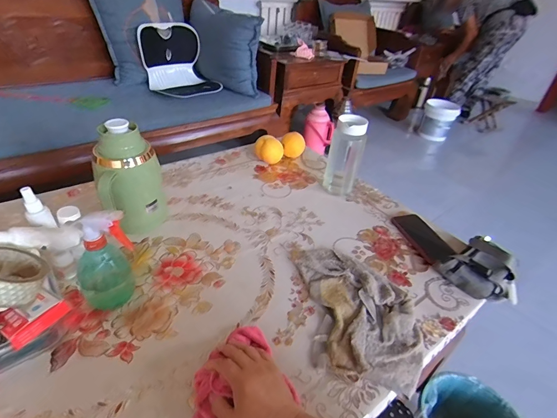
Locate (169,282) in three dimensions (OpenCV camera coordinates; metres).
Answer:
(-0.206, 0.139, 0.610)

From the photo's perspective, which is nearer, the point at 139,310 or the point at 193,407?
the point at 193,407

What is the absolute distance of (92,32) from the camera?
163.7cm

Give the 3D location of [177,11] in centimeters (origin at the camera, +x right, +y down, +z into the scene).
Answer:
(-55.2, -107.6, 176.0)

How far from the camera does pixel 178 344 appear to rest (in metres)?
0.516

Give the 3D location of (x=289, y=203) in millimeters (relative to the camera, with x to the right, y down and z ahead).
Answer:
(28, -14, 850)

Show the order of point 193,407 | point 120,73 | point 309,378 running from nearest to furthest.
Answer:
point 193,407 → point 309,378 → point 120,73

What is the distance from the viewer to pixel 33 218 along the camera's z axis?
53.7 cm

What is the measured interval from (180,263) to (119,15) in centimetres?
146.2

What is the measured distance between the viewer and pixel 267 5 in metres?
2.198

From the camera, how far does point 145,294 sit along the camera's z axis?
1.923ft

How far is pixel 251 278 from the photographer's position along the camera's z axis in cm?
63.9

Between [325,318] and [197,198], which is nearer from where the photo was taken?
[325,318]

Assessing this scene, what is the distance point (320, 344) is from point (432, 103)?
7.996ft

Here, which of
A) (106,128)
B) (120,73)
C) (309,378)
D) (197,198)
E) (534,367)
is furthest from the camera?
(120,73)

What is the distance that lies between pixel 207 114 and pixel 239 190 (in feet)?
3.405

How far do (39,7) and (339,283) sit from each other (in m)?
1.832

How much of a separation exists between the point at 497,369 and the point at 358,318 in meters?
1.021

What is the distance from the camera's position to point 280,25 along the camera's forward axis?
2.333m

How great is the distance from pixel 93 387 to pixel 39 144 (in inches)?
49.17

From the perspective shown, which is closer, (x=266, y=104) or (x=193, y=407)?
(x=193, y=407)

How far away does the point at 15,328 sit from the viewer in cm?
42.0

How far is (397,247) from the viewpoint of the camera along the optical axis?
0.750m
